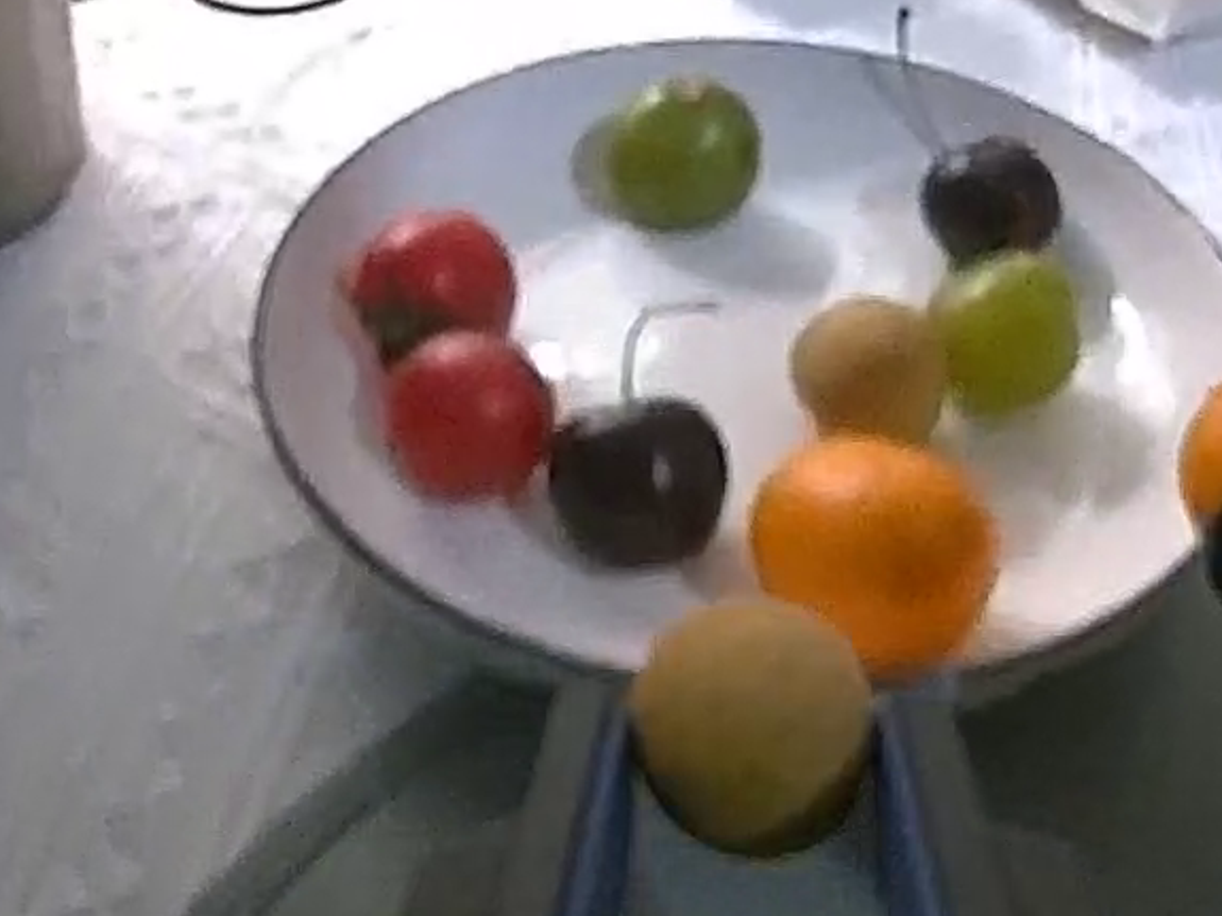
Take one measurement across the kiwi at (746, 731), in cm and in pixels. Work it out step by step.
Real size ≈ 2.4 cm
Edges: (713, 849), (784, 601)
Size in the image = √((784 − 713)² + (849 − 601)²) = 258 px
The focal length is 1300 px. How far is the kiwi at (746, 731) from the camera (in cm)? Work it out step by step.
Depth = focal length × real size ÷ size in the image = 1300 × 2.4 ÷ 258 = 12.1 cm
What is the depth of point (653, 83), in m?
0.284
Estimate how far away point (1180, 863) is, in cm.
18.0
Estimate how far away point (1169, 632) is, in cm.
21.1
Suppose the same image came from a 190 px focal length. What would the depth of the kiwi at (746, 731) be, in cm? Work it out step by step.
Depth = focal length × real size ÷ size in the image = 190 × 2.4 ÷ 258 = 1.8 cm
